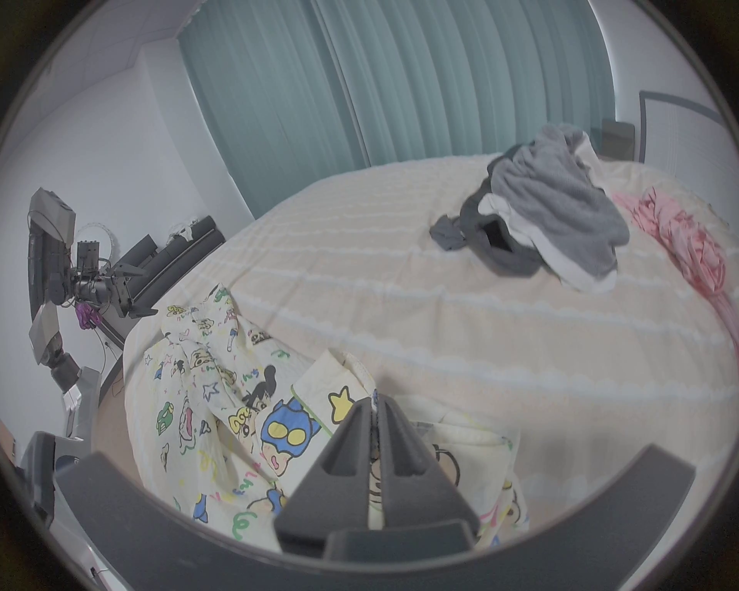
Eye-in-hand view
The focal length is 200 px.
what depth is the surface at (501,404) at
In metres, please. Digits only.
0.118
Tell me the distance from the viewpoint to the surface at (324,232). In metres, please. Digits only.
0.446
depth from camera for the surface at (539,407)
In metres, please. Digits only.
0.105
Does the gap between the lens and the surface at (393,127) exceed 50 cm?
yes
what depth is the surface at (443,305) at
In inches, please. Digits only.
7.9
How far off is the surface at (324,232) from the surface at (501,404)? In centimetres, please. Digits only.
44.6
